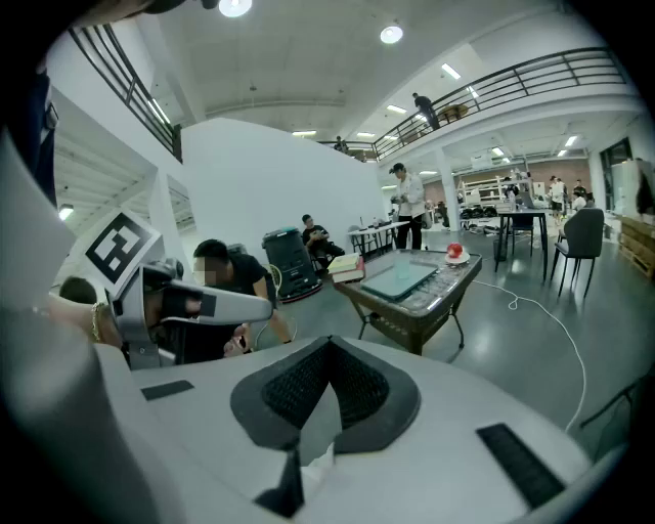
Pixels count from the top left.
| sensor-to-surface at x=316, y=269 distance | 9.3 feet |
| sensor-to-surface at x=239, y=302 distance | 0.4 feet |
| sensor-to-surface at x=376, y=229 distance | 6.4 feet |
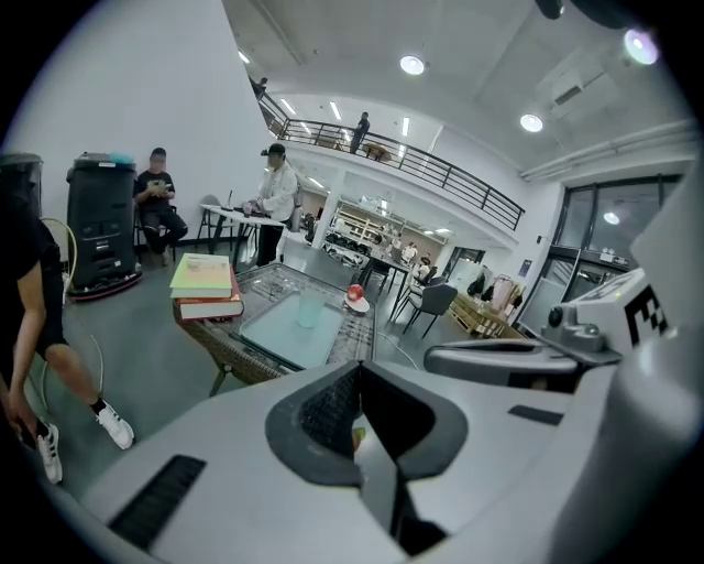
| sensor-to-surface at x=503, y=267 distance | 12.6 feet |
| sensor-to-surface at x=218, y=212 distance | 4.1 feet |
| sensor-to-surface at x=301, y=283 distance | 2.6 feet |
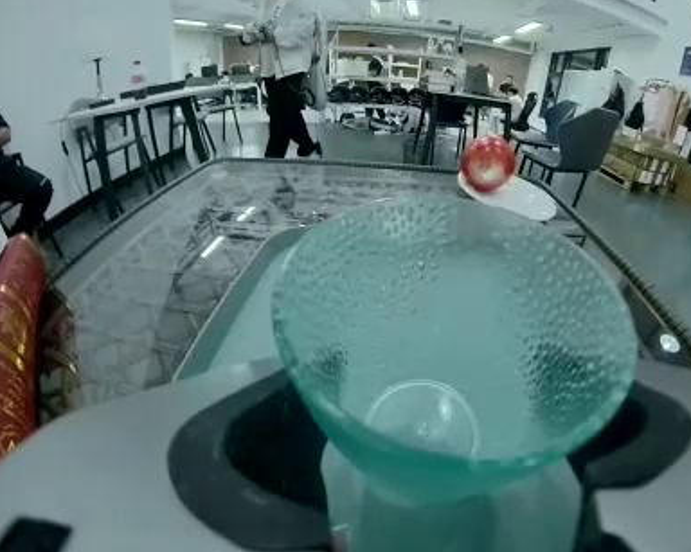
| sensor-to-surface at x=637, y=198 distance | 5.6 feet |
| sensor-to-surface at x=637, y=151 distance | 5.2 feet |
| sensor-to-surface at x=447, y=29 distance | 9.1 feet |
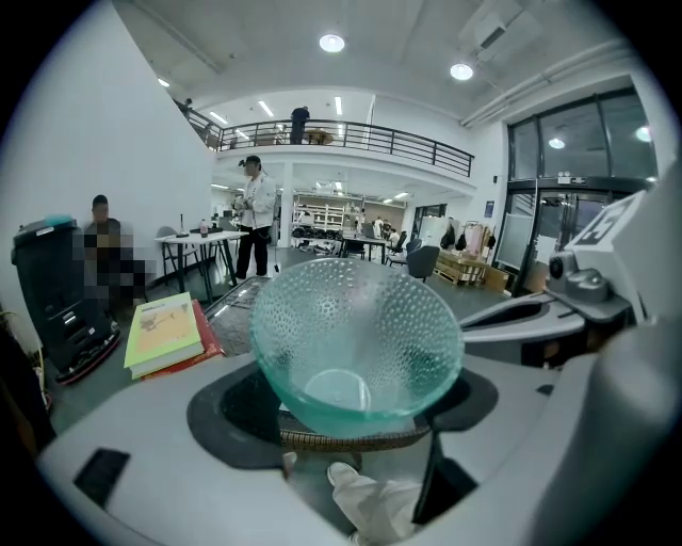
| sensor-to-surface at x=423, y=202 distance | 15.9 feet |
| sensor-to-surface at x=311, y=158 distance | 11.7 feet |
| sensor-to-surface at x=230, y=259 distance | 5.0 feet |
